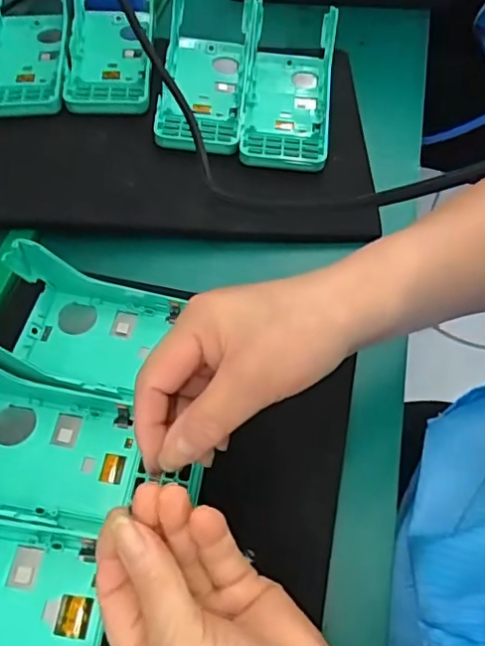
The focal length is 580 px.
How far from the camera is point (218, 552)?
0.868 ft

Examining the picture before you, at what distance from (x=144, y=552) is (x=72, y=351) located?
0.175 meters

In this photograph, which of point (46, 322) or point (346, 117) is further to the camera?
point (346, 117)

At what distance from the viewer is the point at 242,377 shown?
253 mm

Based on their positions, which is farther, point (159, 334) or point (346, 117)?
point (346, 117)

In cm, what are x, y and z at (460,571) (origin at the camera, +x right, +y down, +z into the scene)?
(9.1, 10.3, 25.3)

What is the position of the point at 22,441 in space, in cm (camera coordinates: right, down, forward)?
(-13.6, 7.3, 36.0)

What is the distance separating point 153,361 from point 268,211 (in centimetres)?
22.4

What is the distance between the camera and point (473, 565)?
25.3cm

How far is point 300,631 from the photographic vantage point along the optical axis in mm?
257

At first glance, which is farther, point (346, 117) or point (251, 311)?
point (346, 117)

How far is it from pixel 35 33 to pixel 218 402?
48.0cm

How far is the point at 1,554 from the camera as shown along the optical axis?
1.080 ft

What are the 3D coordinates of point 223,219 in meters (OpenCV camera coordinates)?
(-0.015, -0.082, 0.444)

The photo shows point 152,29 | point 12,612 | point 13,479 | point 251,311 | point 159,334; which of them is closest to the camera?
point 251,311

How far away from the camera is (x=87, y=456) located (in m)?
0.356

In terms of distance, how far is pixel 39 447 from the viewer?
1.177 feet

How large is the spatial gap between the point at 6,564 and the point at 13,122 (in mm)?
346

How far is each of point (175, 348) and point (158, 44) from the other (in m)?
0.419

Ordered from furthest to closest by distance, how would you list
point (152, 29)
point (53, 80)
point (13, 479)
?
1. point (152, 29)
2. point (53, 80)
3. point (13, 479)

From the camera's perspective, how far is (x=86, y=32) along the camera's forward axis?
548 millimetres

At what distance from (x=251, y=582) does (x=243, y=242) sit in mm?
259

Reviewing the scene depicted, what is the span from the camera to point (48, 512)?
0.337 m
